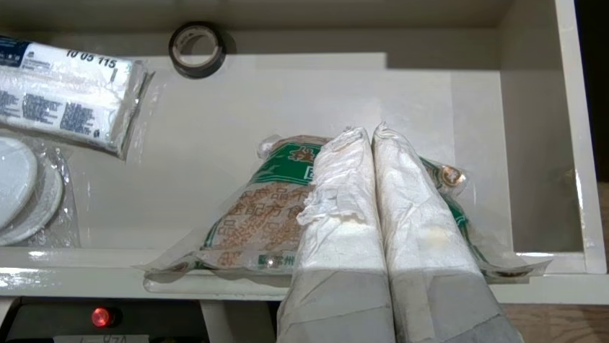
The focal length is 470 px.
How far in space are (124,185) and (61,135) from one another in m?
0.084

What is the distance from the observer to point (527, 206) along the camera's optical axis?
17.17 inches

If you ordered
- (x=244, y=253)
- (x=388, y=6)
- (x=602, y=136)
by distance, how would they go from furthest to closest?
(x=602, y=136), (x=388, y=6), (x=244, y=253)

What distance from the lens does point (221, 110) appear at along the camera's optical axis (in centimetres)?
53.1

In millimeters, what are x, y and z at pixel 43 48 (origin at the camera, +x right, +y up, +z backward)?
(-282, 133, -518)

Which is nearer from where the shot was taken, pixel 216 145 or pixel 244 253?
pixel 244 253

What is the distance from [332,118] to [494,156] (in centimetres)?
18.1

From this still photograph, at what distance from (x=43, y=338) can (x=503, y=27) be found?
0.694 metres

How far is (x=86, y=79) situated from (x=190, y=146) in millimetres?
129

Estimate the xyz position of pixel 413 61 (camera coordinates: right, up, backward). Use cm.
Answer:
(12.3, 12.4, -52.0)

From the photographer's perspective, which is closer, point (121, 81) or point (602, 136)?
point (121, 81)

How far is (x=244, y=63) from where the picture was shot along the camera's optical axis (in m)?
0.540

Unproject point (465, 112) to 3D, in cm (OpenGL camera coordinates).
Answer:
(17.6, 6.5, -50.3)

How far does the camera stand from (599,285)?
0.278 metres

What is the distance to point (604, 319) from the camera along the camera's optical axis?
80.8 cm

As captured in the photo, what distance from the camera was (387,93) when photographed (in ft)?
1.693

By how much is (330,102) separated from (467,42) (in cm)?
17.0

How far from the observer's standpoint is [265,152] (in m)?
0.509

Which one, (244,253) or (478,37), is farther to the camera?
(478,37)

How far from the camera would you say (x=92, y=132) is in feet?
1.651

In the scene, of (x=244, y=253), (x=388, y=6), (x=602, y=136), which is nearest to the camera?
(x=244, y=253)

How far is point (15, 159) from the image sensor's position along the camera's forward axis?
496 mm

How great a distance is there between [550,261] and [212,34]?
0.413 meters
